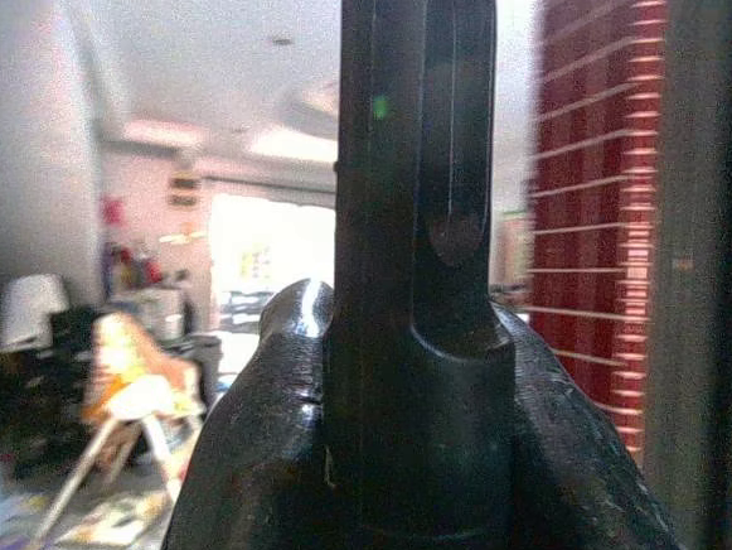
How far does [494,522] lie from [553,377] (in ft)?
0.06

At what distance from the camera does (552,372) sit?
0.07 metres

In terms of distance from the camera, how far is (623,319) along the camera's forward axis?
582 mm

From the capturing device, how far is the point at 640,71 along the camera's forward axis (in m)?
0.59

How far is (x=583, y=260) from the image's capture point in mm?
623

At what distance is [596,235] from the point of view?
61.2 cm

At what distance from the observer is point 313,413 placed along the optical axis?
61 mm

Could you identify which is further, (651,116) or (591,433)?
(651,116)

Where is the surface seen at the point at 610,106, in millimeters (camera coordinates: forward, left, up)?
(611, -289, 199)

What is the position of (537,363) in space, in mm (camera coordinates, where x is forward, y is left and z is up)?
(66, -22, -11)

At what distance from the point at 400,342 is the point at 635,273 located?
60.3cm

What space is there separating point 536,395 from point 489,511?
0.01 m

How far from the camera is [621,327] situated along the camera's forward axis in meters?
0.58

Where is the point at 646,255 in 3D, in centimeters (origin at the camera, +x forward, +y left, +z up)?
(58.0, -31.6, 2.2)

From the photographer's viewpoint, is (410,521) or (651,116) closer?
(410,521)

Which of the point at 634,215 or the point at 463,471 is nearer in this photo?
the point at 463,471

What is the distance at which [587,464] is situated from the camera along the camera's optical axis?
0.05 m

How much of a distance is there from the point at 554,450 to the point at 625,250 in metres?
0.60

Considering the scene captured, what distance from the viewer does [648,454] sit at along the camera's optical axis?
1.915 ft

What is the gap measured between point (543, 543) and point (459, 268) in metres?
0.03
